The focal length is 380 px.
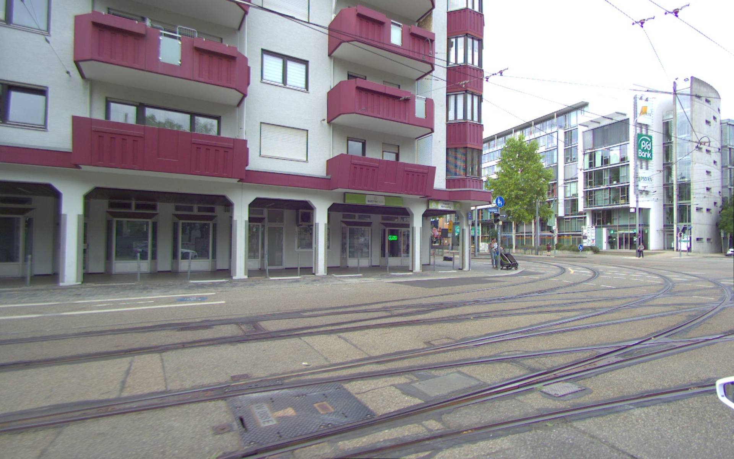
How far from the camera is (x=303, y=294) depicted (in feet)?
31.4

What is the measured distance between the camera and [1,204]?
1356cm

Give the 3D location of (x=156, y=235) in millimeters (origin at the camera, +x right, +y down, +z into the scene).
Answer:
(-9115, 142, 16095)

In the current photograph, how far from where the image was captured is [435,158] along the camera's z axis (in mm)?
18752

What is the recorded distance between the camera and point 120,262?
15.2m

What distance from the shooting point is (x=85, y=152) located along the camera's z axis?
10.7 meters

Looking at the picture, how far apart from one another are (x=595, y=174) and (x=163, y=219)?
238ft

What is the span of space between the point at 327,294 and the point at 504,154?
47.0 m

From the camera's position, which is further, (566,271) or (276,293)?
(566,271)

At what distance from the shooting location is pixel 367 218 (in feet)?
69.8

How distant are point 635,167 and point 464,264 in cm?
5345

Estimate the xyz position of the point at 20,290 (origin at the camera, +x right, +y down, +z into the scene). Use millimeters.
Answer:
(-9176, 1483, 9898)

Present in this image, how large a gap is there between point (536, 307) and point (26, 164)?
1426 centimetres

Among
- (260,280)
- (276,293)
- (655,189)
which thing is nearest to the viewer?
(276,293)

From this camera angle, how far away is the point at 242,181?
46.2 feet

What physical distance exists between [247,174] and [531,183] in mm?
41734

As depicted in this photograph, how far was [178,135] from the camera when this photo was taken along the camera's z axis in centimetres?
1172

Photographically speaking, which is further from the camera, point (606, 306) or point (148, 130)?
point (148, 130)

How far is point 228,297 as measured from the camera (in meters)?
9.05

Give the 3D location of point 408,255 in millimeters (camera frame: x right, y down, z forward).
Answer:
(1871, 1071, 18138)

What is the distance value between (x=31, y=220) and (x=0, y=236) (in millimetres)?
985

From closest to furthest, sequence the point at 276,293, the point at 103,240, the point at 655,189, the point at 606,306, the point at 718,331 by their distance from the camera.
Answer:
the point at 718,331 < the point at 606,306 < the point at 276,293 < the point at 103,240 < the point at 655,189

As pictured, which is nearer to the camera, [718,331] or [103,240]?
[718,331]
